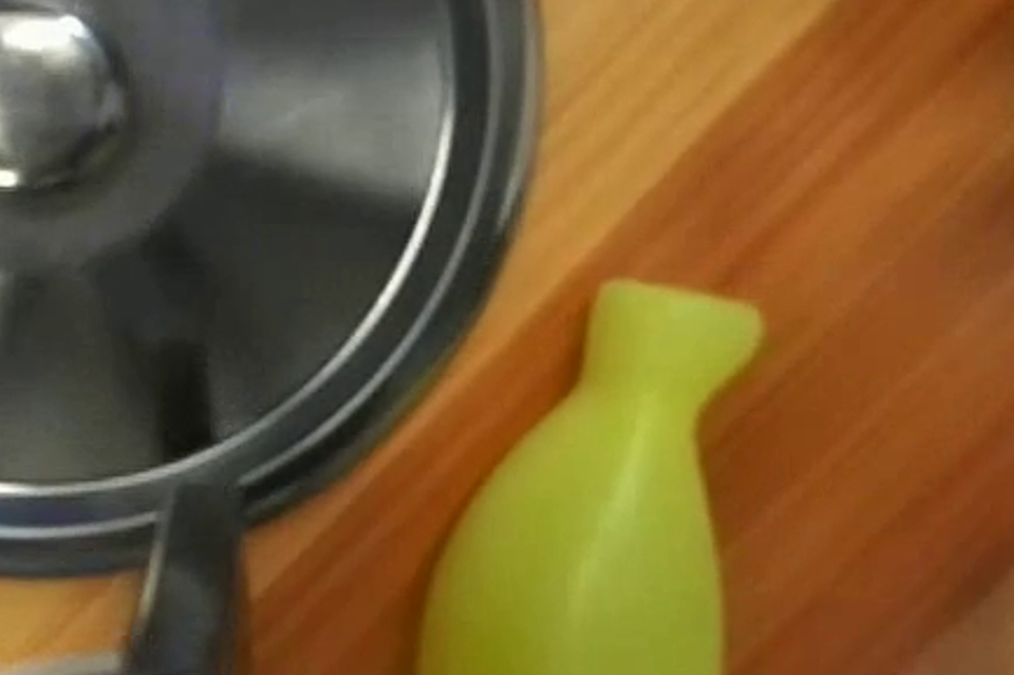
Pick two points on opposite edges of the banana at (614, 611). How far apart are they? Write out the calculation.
True size ≈ 3.0 cm
Edges: (426, 601), (722, 617)
Apparent size = √((722 - 426)² + (617 - 601)²) = 296 px
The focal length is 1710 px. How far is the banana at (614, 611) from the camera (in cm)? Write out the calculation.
Depth = focal length · true size / apparent size = 1710 · 3.0 / 296 = 17.3 cm
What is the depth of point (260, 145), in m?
0.169
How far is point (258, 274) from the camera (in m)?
0.172
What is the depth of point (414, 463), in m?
0.182
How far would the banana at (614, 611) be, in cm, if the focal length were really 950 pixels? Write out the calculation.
Depth = focal length · true size / apparent size = 950 · 3.0 / 296 = 9.6 cm
